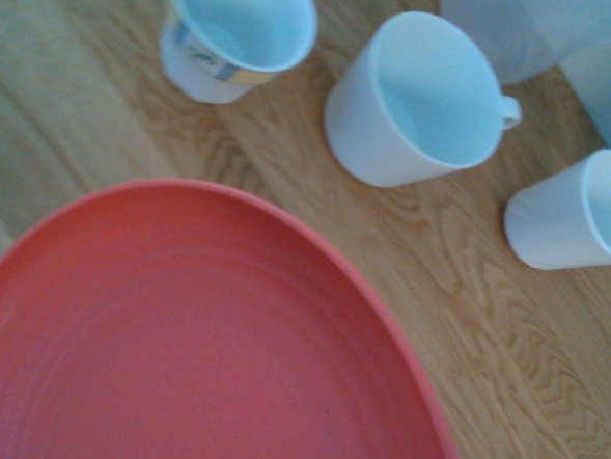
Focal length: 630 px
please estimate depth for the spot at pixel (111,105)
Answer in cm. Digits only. 37.0
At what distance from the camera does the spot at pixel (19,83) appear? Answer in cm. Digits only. 34.6
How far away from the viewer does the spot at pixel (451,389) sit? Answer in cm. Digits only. 45.5
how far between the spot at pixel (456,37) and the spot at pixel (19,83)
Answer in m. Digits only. 0.275
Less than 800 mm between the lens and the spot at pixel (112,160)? Yes
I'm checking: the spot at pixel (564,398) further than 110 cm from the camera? No
